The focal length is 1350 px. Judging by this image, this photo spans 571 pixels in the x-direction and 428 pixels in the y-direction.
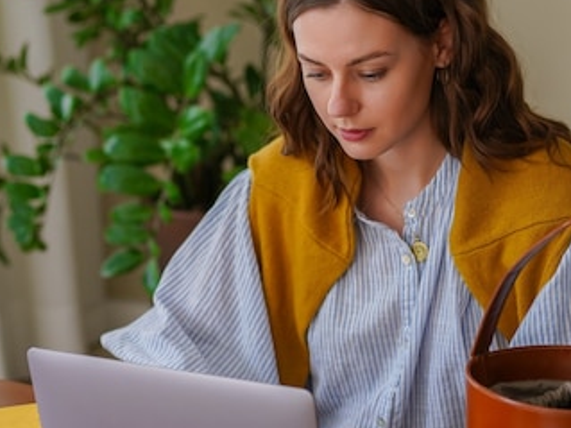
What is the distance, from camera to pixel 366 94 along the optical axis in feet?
5.50

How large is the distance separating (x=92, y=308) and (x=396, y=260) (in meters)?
2.36

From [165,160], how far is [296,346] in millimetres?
1117

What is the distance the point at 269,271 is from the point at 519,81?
0.42 m

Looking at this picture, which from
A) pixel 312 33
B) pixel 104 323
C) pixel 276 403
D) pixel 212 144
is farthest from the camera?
pixel 104 323

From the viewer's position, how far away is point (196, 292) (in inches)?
71.7

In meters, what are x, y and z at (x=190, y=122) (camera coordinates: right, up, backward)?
(-0.20, 0.19, -2.85)

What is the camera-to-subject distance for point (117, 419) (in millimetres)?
1332

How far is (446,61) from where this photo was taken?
5.76 ft

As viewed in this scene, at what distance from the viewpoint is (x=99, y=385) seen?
4.34 feet

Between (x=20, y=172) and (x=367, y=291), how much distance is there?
148 centimetres

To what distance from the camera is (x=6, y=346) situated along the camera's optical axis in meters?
3.72

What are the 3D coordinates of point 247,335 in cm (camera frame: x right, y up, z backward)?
(-5, -16, -182)

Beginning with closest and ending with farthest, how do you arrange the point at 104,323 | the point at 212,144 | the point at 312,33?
the point at 312,33 < the point at 212,144 < the point at 104,323

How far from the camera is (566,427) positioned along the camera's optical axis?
3.87 feet

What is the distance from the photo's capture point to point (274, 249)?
185cm

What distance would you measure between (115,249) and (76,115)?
3.24ft

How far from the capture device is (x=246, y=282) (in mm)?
1834

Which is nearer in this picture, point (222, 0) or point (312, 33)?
point (312, 33)

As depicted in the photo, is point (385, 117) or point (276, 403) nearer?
point (276, 403)

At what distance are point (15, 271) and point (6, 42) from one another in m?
0.65

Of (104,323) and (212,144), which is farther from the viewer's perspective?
(104,323)

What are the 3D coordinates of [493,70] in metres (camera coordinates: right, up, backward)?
(0.27, 0.19, -1.76)
